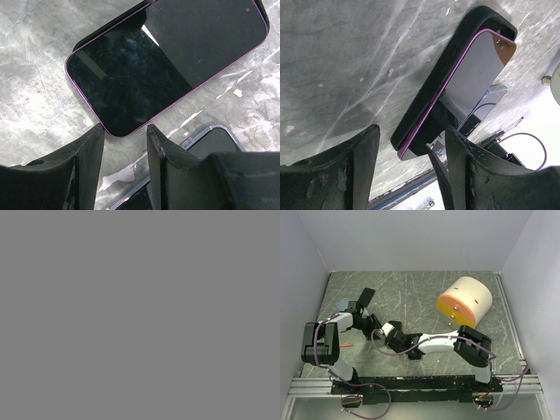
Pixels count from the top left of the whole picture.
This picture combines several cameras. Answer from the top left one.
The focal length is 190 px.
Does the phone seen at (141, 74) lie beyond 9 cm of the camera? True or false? true
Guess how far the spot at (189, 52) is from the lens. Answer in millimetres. 155 mm
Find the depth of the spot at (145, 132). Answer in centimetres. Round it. 17 cm
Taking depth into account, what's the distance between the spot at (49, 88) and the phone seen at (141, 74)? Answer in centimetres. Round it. 7 cm
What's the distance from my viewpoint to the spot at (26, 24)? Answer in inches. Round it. 5 in
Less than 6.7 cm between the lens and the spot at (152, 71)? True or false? false
